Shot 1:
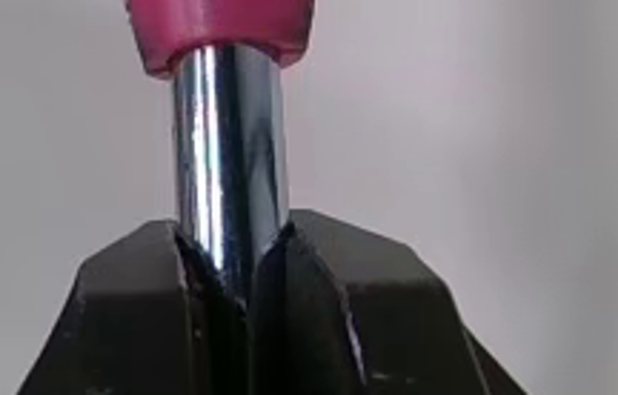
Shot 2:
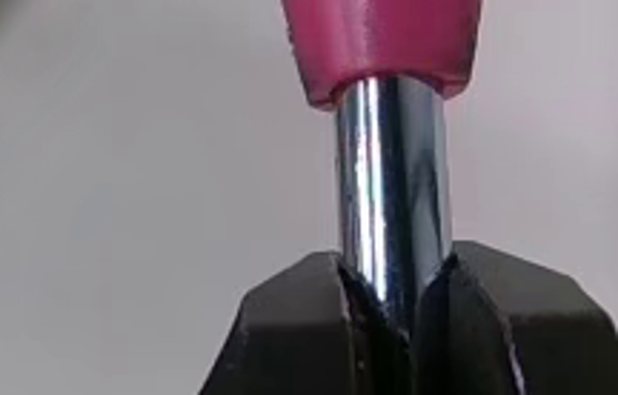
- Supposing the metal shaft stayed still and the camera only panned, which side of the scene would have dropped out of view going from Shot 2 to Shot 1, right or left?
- Left
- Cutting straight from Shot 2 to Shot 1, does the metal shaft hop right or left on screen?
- Left
